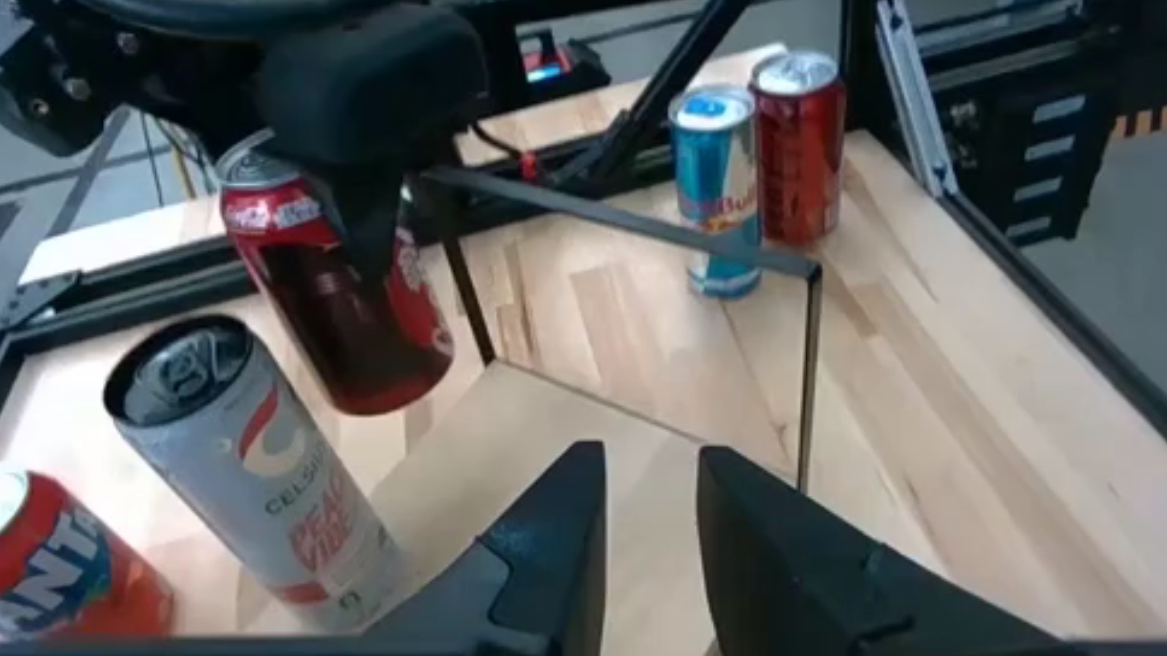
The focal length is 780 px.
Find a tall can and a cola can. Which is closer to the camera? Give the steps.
Tall can: at (206, 408), depth ≈ 26.3 cm
Cola can: at (367, 329), depth ≈ 32.8 cm
Compare the depths: 26.3 < 32.8
Closer to the camera: tall can
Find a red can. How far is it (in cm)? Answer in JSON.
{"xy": [796, 80], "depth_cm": 49.0}
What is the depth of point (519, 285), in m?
0.591
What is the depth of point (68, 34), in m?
0.209
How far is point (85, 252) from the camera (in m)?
0.716
